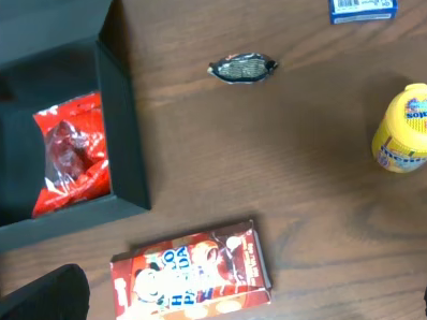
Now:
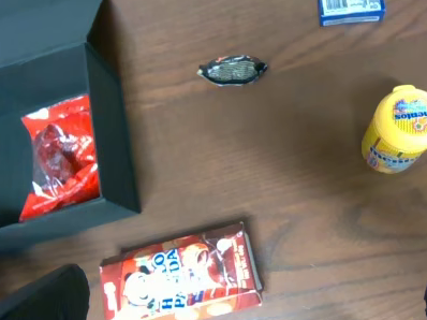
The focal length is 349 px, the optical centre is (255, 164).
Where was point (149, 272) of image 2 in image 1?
[159, 268]
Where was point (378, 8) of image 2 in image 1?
[390, 5]
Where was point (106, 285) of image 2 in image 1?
[117, 280]
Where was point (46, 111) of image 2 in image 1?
[58, 108]
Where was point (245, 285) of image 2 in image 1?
[254, 283]
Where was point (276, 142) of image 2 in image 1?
[286, 140]
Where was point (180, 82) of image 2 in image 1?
[191, 79]
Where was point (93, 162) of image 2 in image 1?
[104, 159]
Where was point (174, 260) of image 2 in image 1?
[184, 257]
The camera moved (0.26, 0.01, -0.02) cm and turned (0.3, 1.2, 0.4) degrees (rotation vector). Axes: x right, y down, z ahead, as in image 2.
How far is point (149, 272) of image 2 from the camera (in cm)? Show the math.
Match in image 1: (159, 268)
Lens distortion: small
Corrected for the turn = (159, 268) rotated by (-0.3, -1.2, -0.4) degrees = (152, 271)
Shift in x = 152 - 149 = 3 px, too small to triangulate
Depth ~ 32.0 cm
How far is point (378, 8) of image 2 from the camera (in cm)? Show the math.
Match in image 1: (390, 5)
Lens distortion: small
Corrected for the turn = (390, 5) rotated by (-0.3, -1.2, -0.4) degrees = (380, 8)
Shift in x = 380 - 378 = 2 px, too small to triangulate
Depth ~ 41.3 cm
